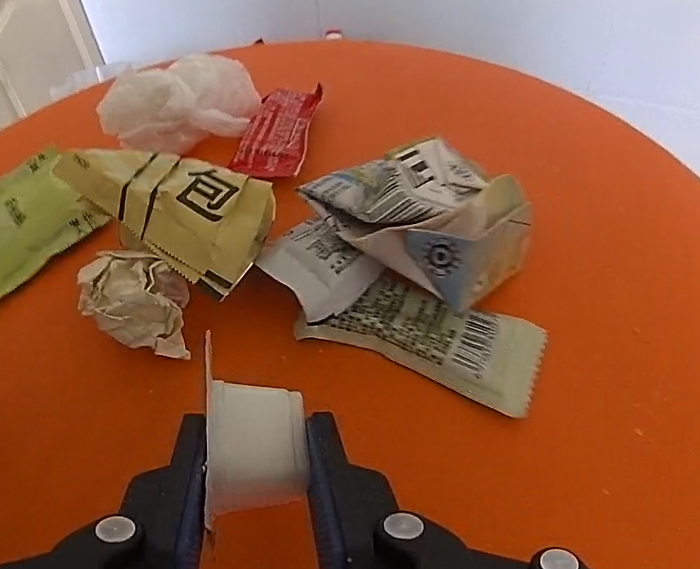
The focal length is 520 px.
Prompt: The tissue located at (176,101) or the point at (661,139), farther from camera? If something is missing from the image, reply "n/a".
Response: Farther: the point at (661,139)

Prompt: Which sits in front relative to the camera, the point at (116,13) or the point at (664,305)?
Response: Should be the point at (664,305).

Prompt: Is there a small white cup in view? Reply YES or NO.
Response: YES

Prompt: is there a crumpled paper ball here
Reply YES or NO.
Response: YES

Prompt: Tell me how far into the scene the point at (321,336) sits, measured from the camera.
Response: Roughly 16.2 cm.

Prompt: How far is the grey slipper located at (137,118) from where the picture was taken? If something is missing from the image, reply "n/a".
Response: n/a

